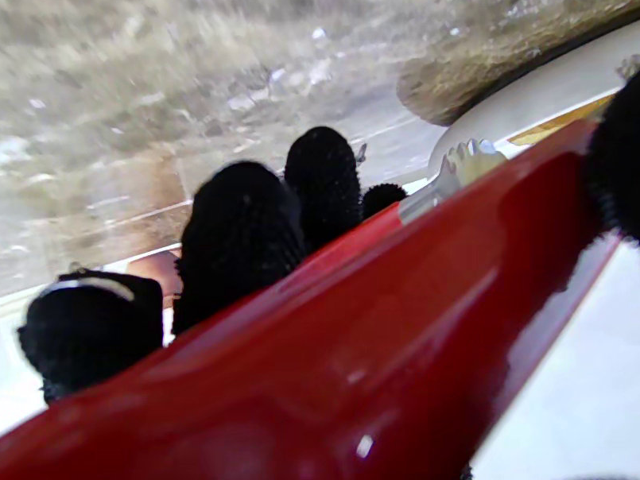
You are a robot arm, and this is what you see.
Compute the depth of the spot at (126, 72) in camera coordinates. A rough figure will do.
It's 0.13 m away.
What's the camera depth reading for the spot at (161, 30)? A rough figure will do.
Estimated at 0.12 m.
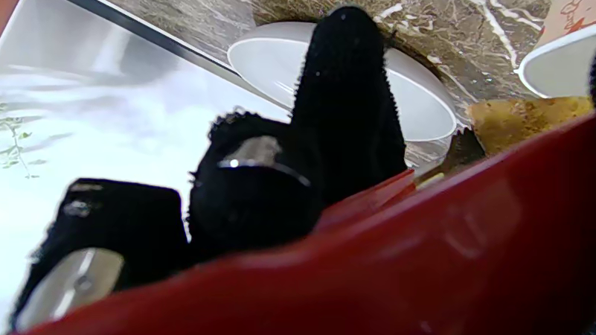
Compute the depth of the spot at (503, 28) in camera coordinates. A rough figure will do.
It's 0.27 m away.
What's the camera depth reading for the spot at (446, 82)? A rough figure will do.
Estimated at 0.40 m.
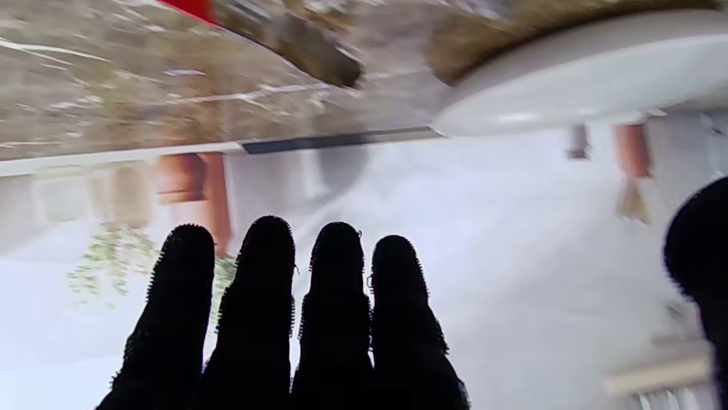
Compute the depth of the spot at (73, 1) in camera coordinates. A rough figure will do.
It's 0.19 m away.
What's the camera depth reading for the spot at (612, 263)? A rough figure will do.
Estimated at 0.76 m.
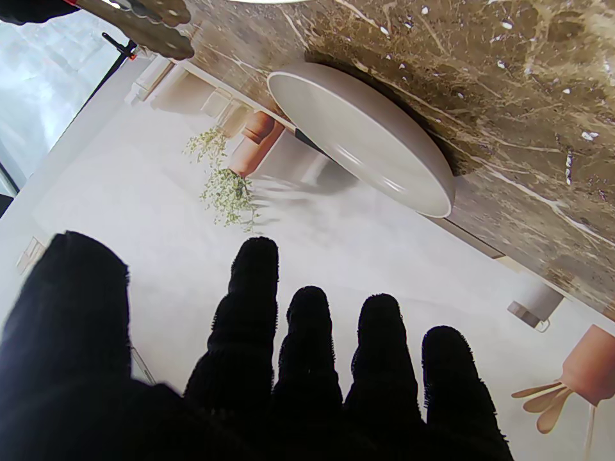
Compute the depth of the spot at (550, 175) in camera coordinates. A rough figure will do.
It's 0.27 m away.
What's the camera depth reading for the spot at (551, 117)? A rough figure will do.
Estimated at 0.22 m.
